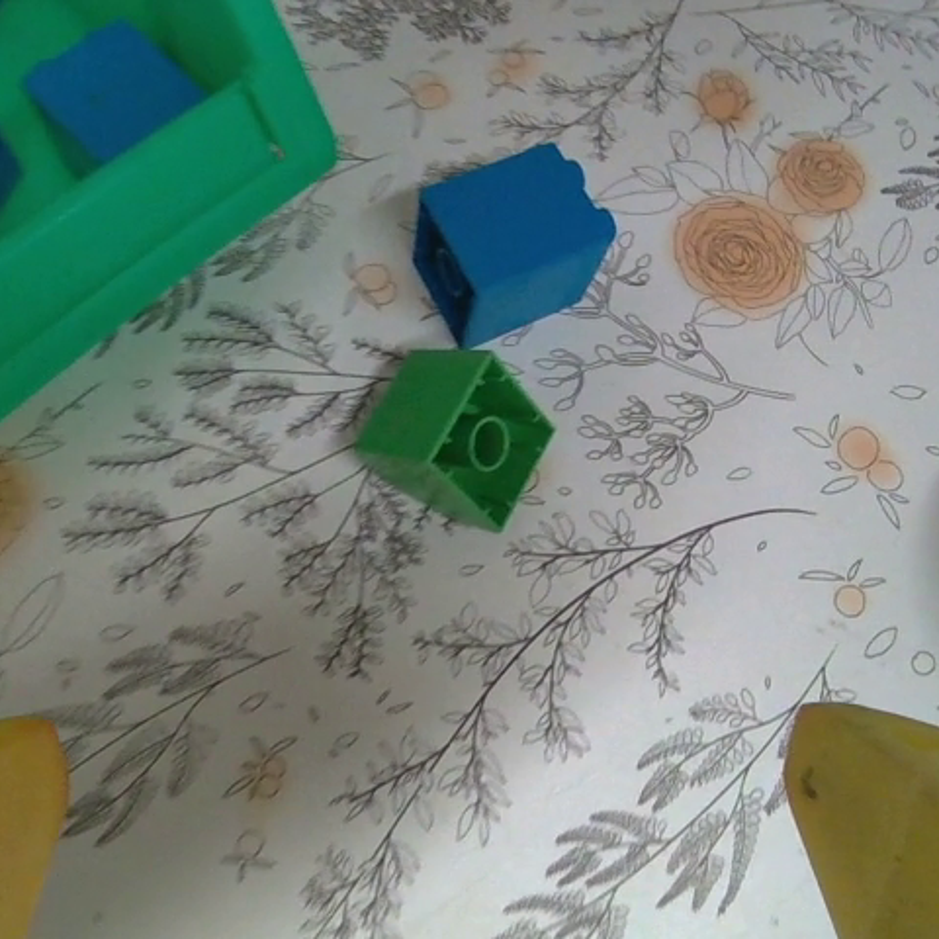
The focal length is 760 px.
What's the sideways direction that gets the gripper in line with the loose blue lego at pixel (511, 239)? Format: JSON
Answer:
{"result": "right"}
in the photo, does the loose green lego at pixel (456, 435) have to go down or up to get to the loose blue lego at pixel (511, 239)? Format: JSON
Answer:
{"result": "up"}
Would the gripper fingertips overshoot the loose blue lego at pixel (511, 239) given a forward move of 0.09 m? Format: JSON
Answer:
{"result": false}
